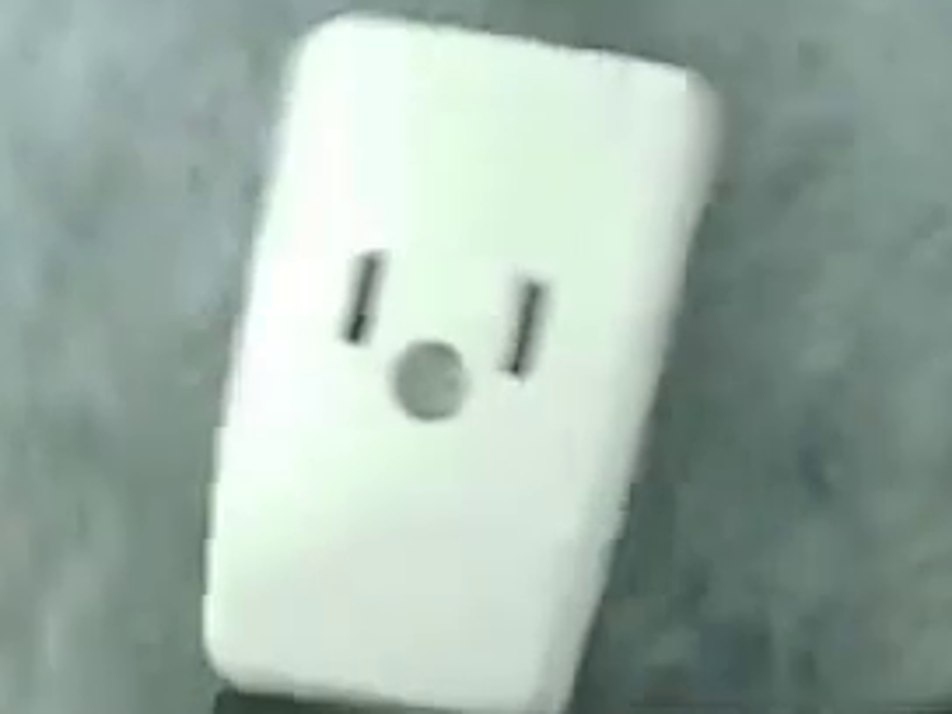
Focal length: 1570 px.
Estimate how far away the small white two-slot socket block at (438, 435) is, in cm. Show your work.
Real span ≈ 4.4 cm
Endpoints: (386, 707), (516, 40)
Span in the image = √((516 - 386)² + (707 - 40)²) = 680 px
Distance from the camera = focal length × real span / span in the image = 1570 × 4.4 / 680 = 10.2 cm
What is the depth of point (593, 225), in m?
0.101
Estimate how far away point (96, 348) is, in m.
0.138
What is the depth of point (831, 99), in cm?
12.9
